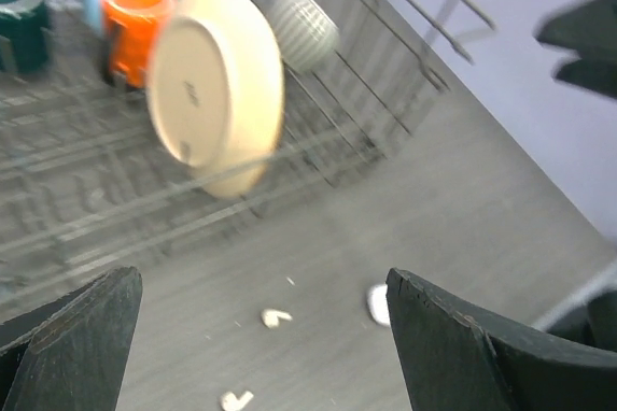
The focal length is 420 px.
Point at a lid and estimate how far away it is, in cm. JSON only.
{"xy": [190, 96], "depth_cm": 39.3}
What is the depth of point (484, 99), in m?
0.778
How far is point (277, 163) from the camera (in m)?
0.558
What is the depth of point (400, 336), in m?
0.138
